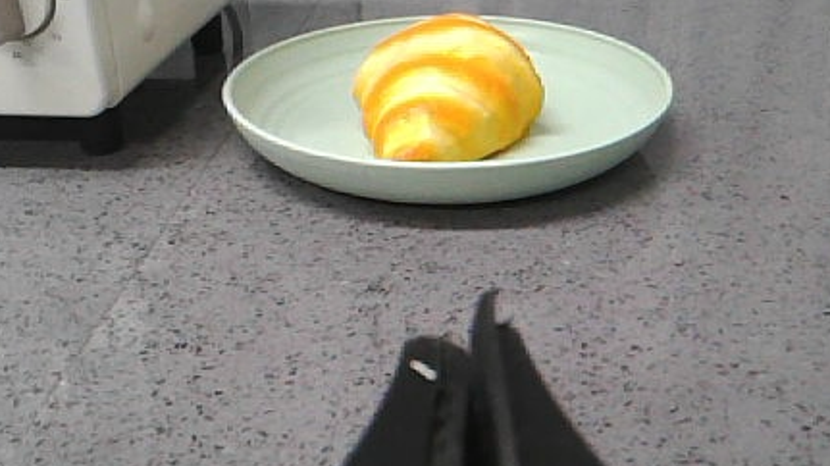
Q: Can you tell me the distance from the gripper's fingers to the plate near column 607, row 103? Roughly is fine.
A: around 34 centimetres
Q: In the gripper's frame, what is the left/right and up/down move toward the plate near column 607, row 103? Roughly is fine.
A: right 7 centimetres / down 7 centimetres
